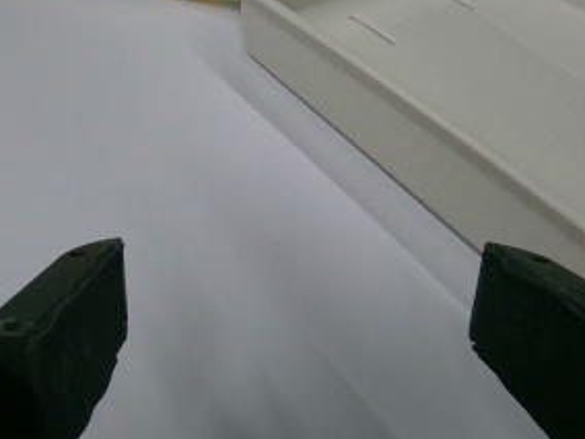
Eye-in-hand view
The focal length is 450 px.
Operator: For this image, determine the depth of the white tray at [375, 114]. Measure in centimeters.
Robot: The depth is 17.6 cm.
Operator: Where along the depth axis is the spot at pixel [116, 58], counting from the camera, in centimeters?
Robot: About 22.3 cm from the camera.
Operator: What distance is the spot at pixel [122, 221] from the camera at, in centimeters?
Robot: 16.2 cm, roughly.
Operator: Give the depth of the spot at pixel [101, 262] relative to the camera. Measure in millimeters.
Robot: Roughly 78 mm from the viewpoint.
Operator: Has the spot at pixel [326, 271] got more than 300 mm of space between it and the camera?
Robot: nope
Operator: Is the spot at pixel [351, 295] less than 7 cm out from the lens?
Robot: nope
